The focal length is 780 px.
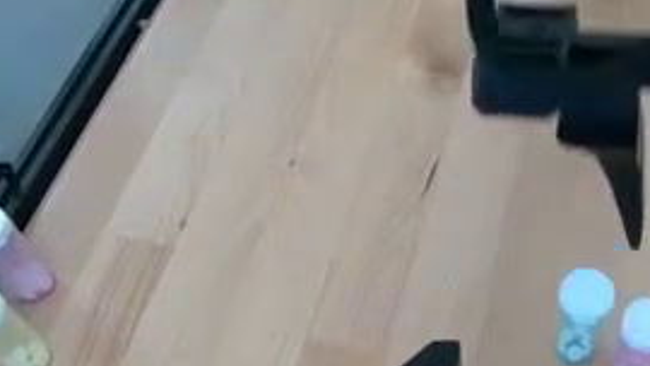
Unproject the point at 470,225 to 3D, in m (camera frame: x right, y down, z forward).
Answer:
(0.088, 0.025, 0.462)

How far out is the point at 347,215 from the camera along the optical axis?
48.0 centimetres

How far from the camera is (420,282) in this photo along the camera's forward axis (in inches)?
17.48

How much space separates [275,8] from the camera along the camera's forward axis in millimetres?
601

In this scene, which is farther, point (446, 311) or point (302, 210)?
point (302, 210)

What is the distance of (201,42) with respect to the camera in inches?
23.30

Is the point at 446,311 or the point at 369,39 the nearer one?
the point at 446,311

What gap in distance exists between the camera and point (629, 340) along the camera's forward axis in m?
0.340

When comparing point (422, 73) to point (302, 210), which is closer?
point (302, 210)

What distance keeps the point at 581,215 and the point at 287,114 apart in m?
0.206

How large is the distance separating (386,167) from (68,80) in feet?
0.761

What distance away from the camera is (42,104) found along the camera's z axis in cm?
176.4

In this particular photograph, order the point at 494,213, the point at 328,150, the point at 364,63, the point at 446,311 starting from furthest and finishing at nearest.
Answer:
the point at 364,63
the point at 328,150
the point at 494,213
the point at 446,311

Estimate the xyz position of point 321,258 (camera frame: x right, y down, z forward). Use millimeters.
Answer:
(0, 45, 466)

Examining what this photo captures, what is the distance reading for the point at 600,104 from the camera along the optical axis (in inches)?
9.95

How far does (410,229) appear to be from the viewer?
467mm

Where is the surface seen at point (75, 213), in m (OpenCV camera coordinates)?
(-0.147, 0.020, 0.516)

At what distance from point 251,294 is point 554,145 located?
0.686 feet

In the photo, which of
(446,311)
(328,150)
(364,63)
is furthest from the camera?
(364,63)

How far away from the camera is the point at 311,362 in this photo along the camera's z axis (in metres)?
0.426

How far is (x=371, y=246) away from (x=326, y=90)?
132 mm

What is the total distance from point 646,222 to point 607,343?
86 mm

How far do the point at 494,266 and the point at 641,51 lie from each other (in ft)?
0.700
